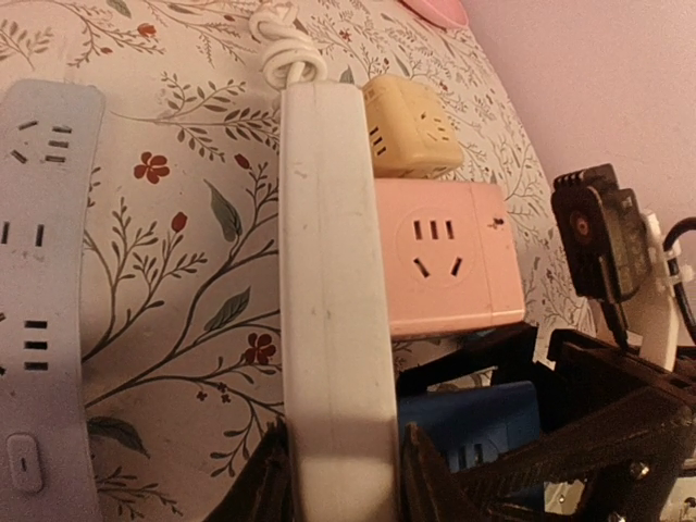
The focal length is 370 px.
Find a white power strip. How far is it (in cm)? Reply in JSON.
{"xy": [337, 347], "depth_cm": 9.5}
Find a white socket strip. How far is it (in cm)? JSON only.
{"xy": [49, 120], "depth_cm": 12.2}
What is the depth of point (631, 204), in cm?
11.2
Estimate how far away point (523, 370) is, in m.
0.17
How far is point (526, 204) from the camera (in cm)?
41.2
